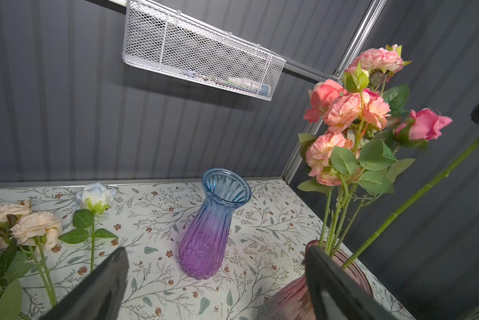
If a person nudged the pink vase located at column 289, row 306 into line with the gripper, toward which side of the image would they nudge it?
left

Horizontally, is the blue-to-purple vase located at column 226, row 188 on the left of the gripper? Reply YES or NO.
NO

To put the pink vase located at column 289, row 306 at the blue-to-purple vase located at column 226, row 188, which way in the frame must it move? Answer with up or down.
up

